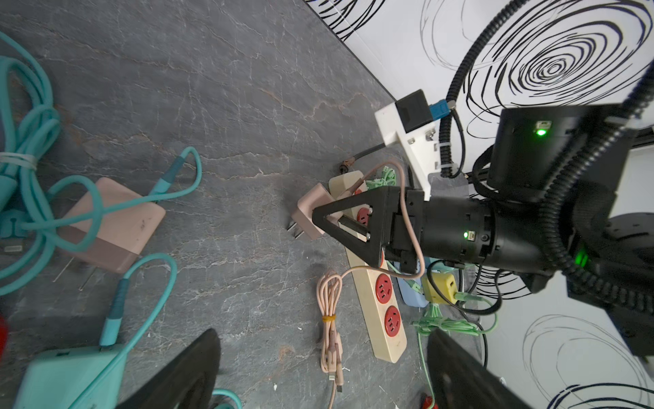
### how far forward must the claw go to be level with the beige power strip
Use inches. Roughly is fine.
About 6 inches

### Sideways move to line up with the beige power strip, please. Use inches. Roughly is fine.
3 inches right

